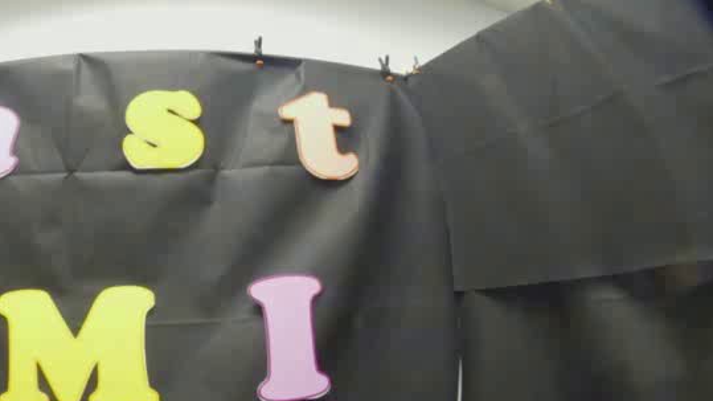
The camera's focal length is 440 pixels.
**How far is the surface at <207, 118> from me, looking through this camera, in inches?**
It's 42.4in away.

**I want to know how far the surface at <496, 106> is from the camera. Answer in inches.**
It's about 45.1in away.

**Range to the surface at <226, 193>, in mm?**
1021mm or so.

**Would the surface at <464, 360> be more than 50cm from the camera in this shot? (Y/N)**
Y

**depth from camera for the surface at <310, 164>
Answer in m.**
The surface at <310, 164> sits about 1.142m away.

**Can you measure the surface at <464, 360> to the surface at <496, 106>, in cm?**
Close to 77.8cm.

